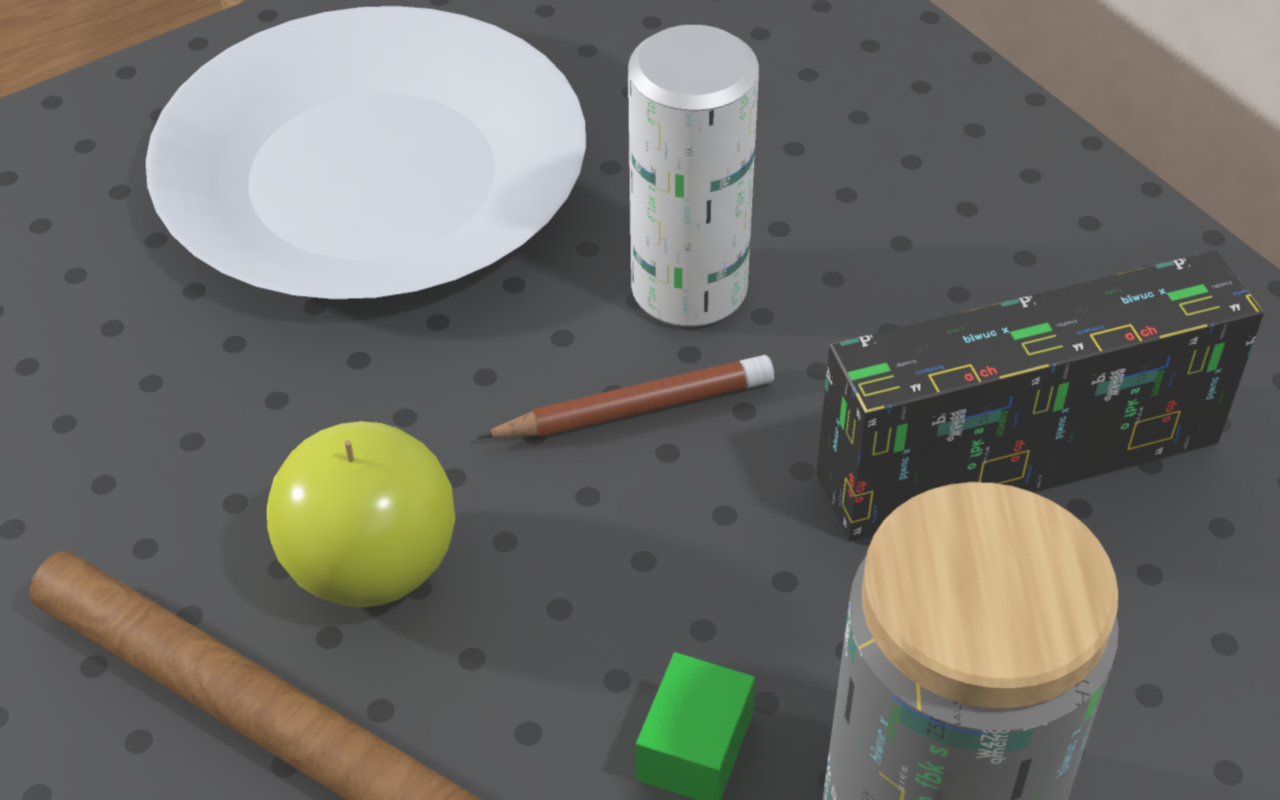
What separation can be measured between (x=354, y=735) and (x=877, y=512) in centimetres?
22.7

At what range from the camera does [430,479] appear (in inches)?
28.49

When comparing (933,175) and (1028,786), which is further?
(933,175)

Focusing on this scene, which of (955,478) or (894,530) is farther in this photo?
(955,478)

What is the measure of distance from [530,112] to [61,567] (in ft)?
1.085

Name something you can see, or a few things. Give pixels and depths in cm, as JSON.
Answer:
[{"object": "plate", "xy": [365, 152], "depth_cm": 92.4}, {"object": "can", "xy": [691, 172], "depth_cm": 77.6}]

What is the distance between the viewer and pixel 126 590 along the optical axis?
730 mm

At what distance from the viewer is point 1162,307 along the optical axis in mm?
744

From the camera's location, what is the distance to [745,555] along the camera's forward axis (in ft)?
2.518

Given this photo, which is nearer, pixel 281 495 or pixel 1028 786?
pixel 1028 786

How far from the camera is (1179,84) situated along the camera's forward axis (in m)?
1.070

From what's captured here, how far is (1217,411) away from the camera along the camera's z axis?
0.785 meters

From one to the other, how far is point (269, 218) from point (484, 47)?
14.6 cm

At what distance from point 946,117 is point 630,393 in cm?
25.0

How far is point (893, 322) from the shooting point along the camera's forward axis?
2.796ft

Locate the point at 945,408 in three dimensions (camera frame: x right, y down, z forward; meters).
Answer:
(0.117, 0.003, 0.723)

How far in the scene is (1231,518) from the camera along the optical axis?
778mm

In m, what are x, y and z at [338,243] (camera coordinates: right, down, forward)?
(-0.141, -0.073, 0.882)
